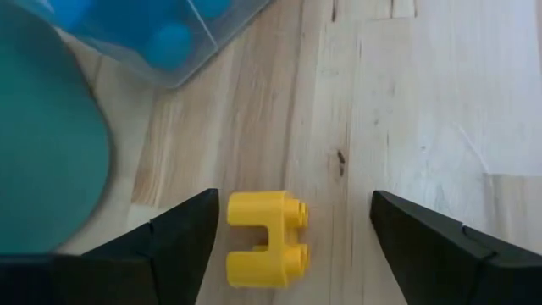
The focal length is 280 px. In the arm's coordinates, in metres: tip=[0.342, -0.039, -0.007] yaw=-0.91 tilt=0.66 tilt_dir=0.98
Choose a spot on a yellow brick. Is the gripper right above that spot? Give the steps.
Yellow brick: at (265, 247)
Where the gripper would land: (298, 200)
Gap right in the image ≈ -0.010 m
Gap up in the image ≈ -0.018 m
Image right, in the arm's axes = (cos(yaw), sin(yaw)) = (cos(-0.91), sin(-0.91)) = (0.614, -0.790)
Image up, in the arm's axes = (-sin(yaw), cos(yaw)) = (0.790, 0.614)
Move = gap right × image right + gap up × image up = -0.010 × (0.614, -0.790) + (-0.018) × (0.790, 0.614) = (-0.020, -0.003) m
Goal = tip + move = (0.342, -0.039) + (-0.020, -0.003) = (0.322, -0.042) m
Distance to move = √((-0.020)² + (-0.003)²) = 0.02022 m
Lined up (within 0.02 m)? 0.02022 ≥ 0.02, so no
